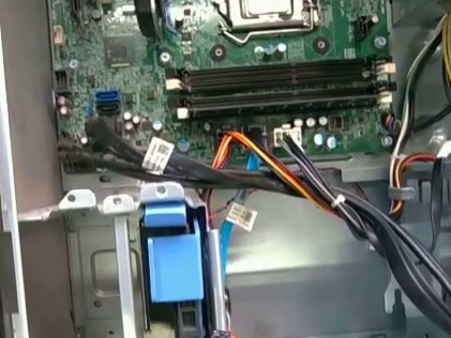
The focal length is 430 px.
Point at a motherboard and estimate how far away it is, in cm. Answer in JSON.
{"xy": [193, 36], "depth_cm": 30.6}
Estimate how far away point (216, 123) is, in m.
0.306
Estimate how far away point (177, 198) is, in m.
0.170
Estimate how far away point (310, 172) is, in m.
0.260
